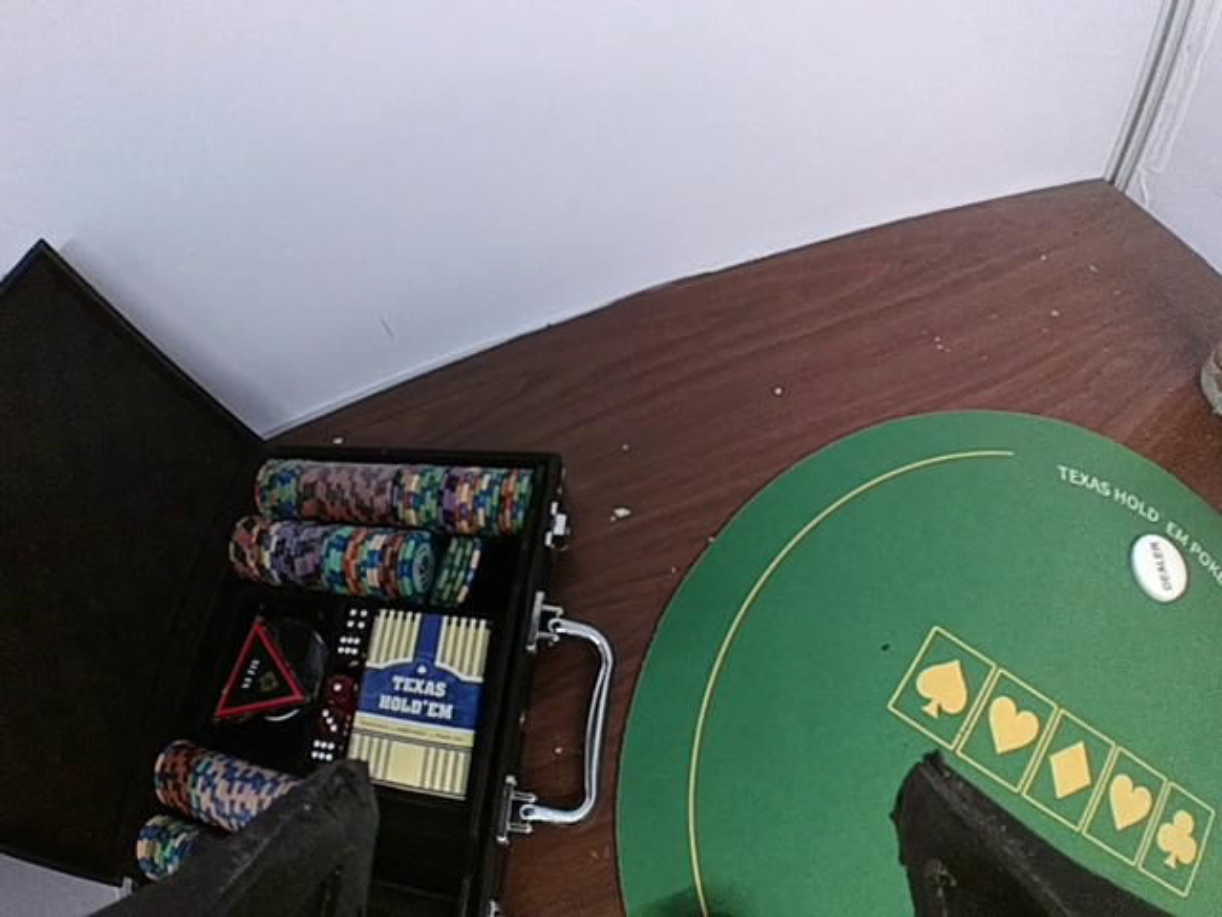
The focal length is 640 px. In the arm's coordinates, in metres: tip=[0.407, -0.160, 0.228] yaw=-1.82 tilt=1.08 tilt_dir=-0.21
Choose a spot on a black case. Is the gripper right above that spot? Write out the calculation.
Black case: at (125, 463)
Going straight down, the gripper lands at: (671, 861)
Offset right in the picture ≈ -0.302 m
Offset up in the picture ≈ 0.164 m
Picture right, in the arm's axes = (cos(yaw), sin(yaw)) = (cos(-1.82), sin(-1.82)) = (-0.247, -0.969)
Picture up, in the arm's axes = (-sin(yaw), cos(yaw)) = (0.969, -0.247)
Move = offset right · picture right + offset up · picture up = -0.302 · (-0.247, -0.969) + 0.164 · (0.969, -0.247) = (0.234, 0.252) m
Goal = tip + move = (0.407, -0.160) + (0.234, 0.252) = (0.641, 0.092) m
Length of the move = √(0.234² + 0.252²) = 0.344 m
Lined up (within 0.02 m)? 0.344 ≥ 0.02, so no
